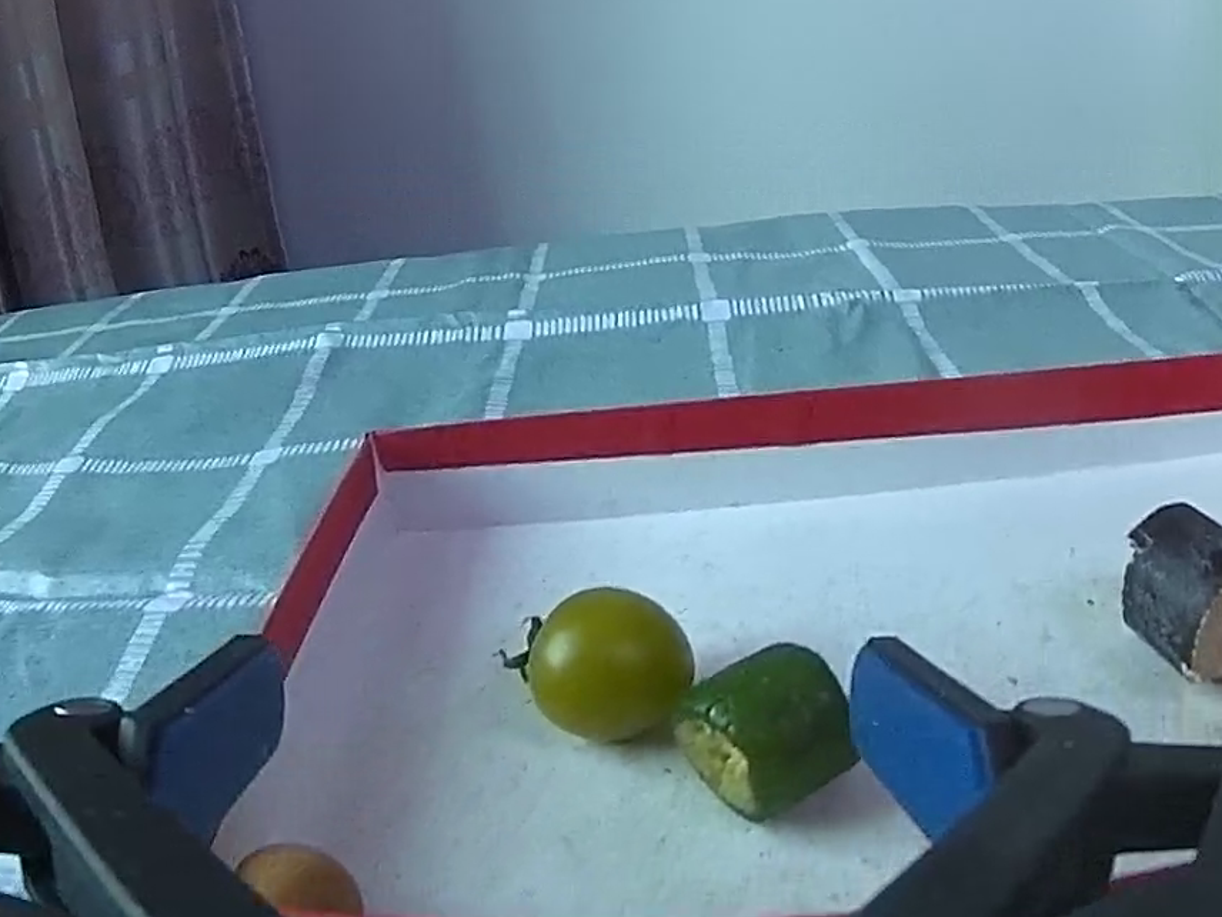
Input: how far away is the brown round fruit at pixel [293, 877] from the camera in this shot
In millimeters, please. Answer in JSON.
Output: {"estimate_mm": 173}
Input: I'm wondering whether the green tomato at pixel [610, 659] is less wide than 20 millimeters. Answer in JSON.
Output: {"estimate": false}
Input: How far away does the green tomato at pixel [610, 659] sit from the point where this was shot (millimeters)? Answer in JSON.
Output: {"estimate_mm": 222}
